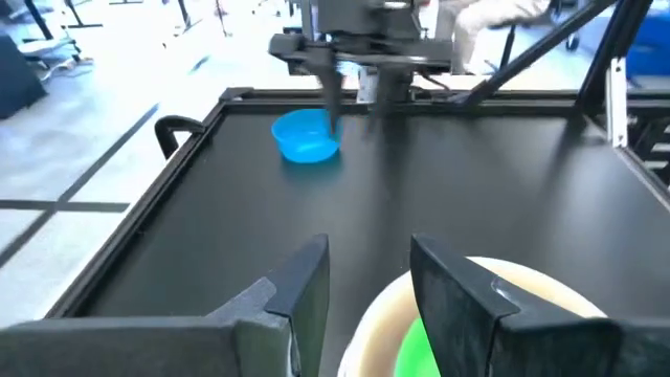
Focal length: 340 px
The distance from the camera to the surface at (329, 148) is 56.3 cm.
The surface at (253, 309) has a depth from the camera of 6.1 cm.
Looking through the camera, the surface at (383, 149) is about 58.7 cm away.
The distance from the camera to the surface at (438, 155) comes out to 56.7 cm.
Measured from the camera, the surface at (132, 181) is 172.6 cm away.
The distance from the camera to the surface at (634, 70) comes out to 261.3 cm.
